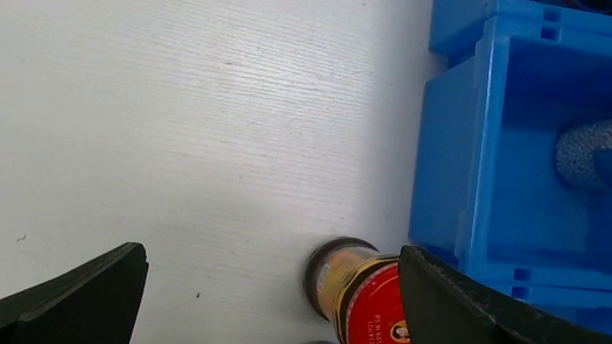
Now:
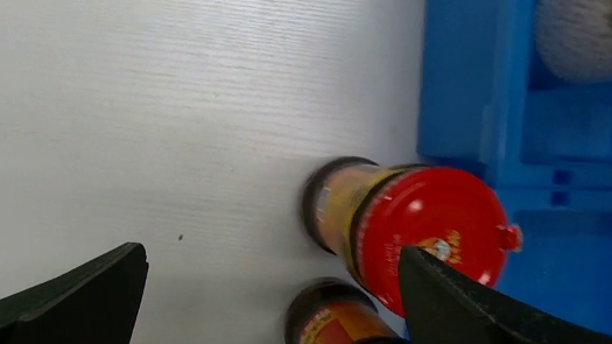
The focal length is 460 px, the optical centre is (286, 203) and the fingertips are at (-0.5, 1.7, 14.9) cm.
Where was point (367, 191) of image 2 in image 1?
[357, 274]
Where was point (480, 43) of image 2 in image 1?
[460, 156]
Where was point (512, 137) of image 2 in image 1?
[479, 238]
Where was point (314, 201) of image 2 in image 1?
[315, 274]
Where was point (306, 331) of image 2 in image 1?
out of view
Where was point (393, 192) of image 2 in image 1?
[376, 278]
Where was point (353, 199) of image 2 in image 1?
[346, 279]
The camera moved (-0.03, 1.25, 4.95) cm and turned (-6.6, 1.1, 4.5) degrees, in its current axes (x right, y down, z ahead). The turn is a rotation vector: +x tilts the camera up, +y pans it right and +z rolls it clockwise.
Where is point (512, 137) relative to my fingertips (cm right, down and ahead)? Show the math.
In image 1: (479, 238)
Lens distortion: small
Without the rotation = (479, 238) rotated by (6.6, -1.1, -4.5) degrees = (469, 170)
Parallax in x = 469 - 512 = -43 px
Pixels from centre = 469 - 286 = 183 px
Depth = (focal length × move right - pixels from centre × move ahead) / parallax = (460 × (-0.03) - 183 × 4.95) / (-43) = (-13.8 - 905.85) / (-43) = -919.65 / (-43) = 21.4 cm
Right of the camera = (x - centre x) × depth / focal length = (512 - 286) × 21.4 / 460 = 10.5 cm
Down from the camera = (y - centre y) × depth / focal length = (137 - 203) × 21.4 / 460 = -3.1 cm
From the fingertips = (right, down, depth) - fingertips = (10.5, -3.1, 21.4) - (-0.5, 1.7, 14.9) = (11.0, -4.8, 6.5) cm
Between the fingers? no
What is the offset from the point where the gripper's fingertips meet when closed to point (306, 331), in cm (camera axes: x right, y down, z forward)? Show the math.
In image 1: out of view, so can't triangulate
Depth ≈ 27.7 cm
Right of the camera = (x - centre x) × depth / focal length = (306 - 286) × 27.7 / 460 = 1.2 cm
Down from the camera = (y - centre y) × depth / focal length = (331 - 203) × 27.7 / 460 = 7.7 cm
From the fingertips = (right, down, depth) - fingertips = (1.2, 7.7, 27.7) - (-0.5, 1.7, 14.9) = (1.7, 6.0, 12.8) cm
Between the fingers? no
